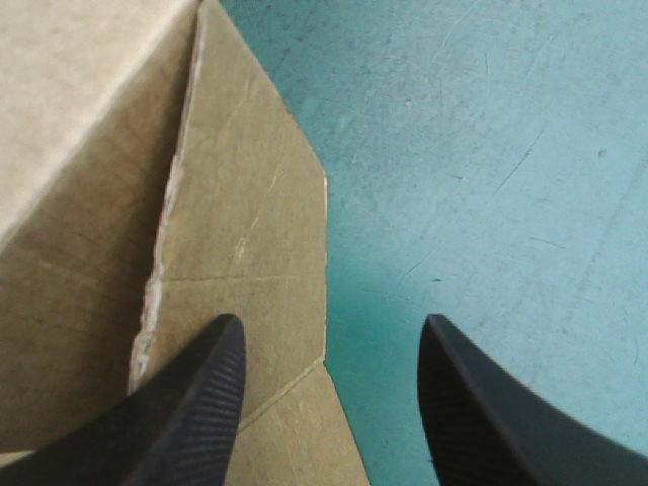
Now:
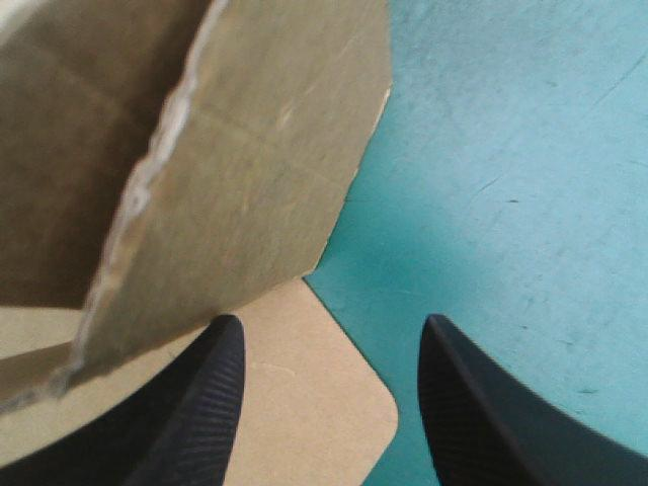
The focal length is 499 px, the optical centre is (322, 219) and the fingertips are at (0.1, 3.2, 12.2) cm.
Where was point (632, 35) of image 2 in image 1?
[518, 133]
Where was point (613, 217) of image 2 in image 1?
[522, 287]
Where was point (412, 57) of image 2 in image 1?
[340, 162]
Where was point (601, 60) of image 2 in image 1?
[496, 155]
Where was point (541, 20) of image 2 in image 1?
[443, 126]
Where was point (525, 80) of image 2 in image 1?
[436, 175]
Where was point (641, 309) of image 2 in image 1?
[556, 369]
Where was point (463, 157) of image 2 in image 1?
[390, 244]
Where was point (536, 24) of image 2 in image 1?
[439, 129]
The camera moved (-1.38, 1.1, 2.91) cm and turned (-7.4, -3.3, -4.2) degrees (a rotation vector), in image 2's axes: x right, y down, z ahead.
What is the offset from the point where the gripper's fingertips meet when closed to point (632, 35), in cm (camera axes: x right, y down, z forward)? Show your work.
In image 1: (518, 133)
Lens distortion: small
Corrected for the turn = (518, 133) rotated by (7.4, 3.3, 4.2) degrees = (567, 78)
Parallax in x = 567 - 632 = -65 px
Pixels from centre = 567 - 322 = 245 px
Depth = (focal length · move right - pixels from centre · move ahead) / parallax = (499 · (-1.38) - 245 · 2.91) / (-65) = (-688.62 - 712.95) / (-65) = -1401.57 / (-65) = 21.6 cm
Right of the camera ≈ 13.3 cm
Down from the camera ≈ -7.8 cm
From the fingertips = (right, down, depth) - fingertips = (13.3, -7.8, 21.6) - (0.1, 3.2, 12.2) = (13.2, -11.0, 9.4) cm
Is that point where the fingertips would close? no
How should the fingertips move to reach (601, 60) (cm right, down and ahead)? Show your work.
In image 1: (496, 155)
Lens distortion: small
Corrected for the turn = (496, 155) rotated by (7.4, 3.3, 4.2) degrees = (541, 101)
Parallax in x = 541 - 601 = -60 px
Pixels from centre = 541 - 322 = 219 px
Depth = (focal length · move right - pixels from centre · move ahead) / parallax = (499 · (-1.38) - 219 · 2.91) / (-60) = (-688.62 - 637.29) / (-60) = -1325.91 / (-60) = 22.1 cm
Right of the camera = (x - centre x) · depth / focal length = (601 - 322) · 22.1 / 499 = 12.4 cm
Down from the camera = (y - centre y) · depth / focal length = (60 - 219) · 22.1 / 499 = -7.0 cm
From the fingertips = (right, down, depth) - fingertips = (12.4, -7.0, 22.1) - (0.1, 3.2, 12.2) = (12.3, -10.2, 9.9) cm
Is that point where the fingertips would close? no
